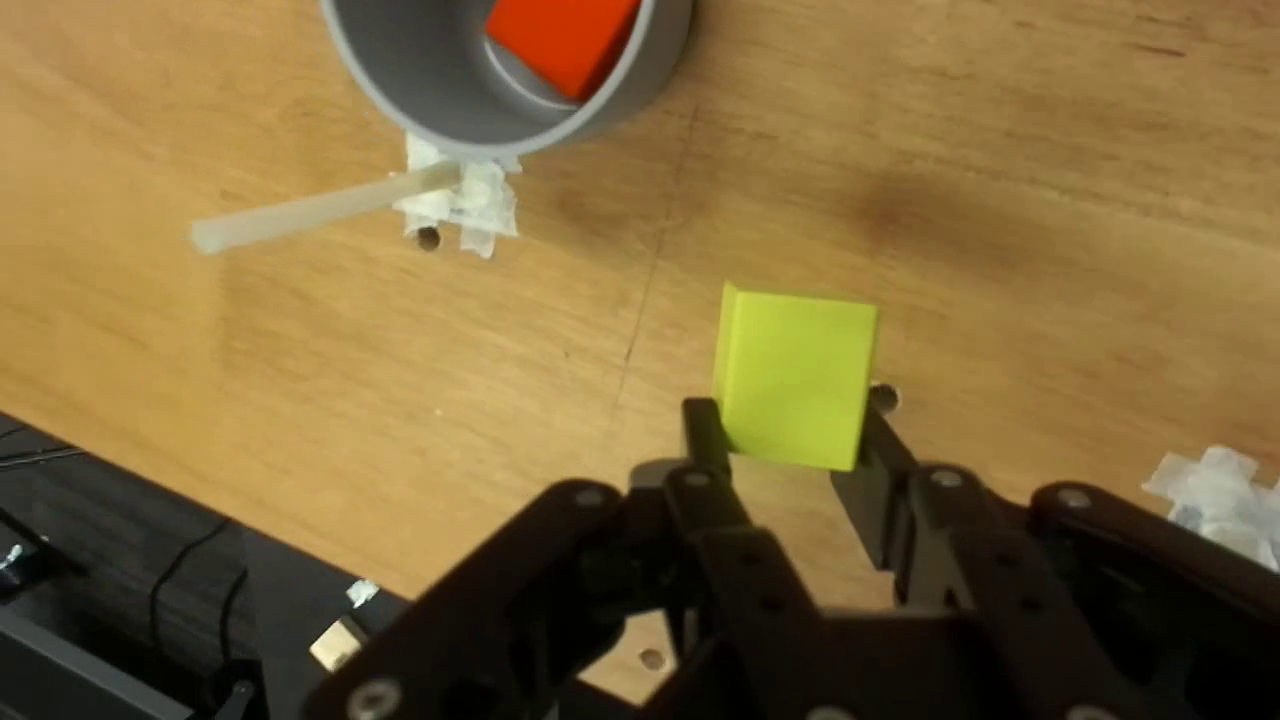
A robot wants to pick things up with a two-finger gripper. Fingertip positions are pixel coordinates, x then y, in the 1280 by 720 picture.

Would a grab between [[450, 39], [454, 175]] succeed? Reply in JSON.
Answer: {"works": false, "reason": "misses"}

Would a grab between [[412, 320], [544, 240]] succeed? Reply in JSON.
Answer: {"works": false, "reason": "misses"}

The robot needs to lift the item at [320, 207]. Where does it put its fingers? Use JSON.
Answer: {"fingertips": [[263, 182], [356, 222]]}

